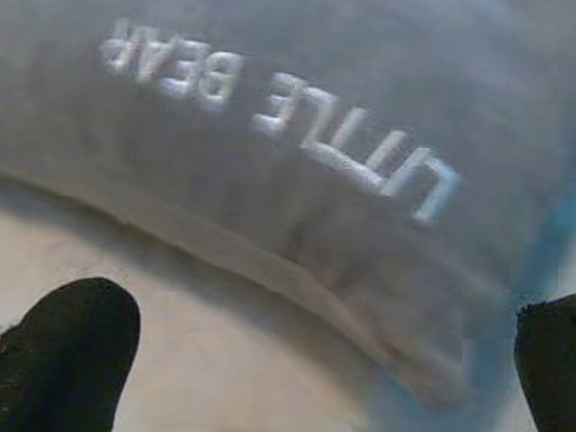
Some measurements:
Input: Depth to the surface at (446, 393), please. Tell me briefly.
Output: The z-distance from the camera to the surface at (446, 393) is 0.199 meters.
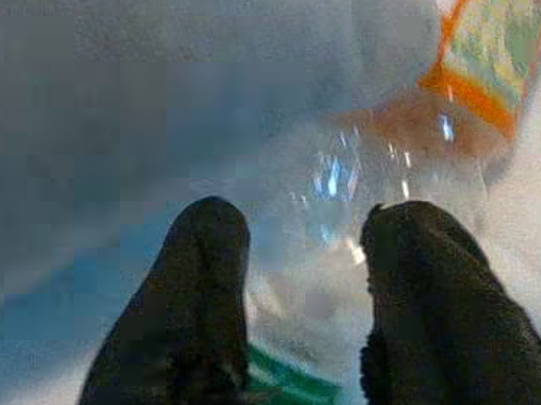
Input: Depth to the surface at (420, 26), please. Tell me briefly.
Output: The z-distance from the camera to the surface at (420, 26) is 0.123 meters.
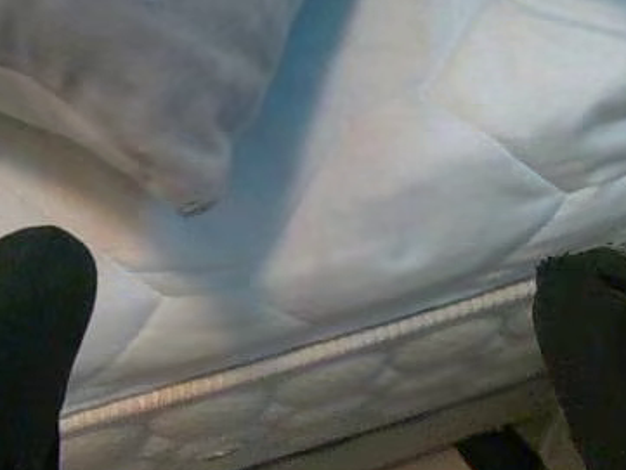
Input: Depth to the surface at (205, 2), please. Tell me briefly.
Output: The z-distance from the camera to the surface at (205, 2) is 0.189 meters.
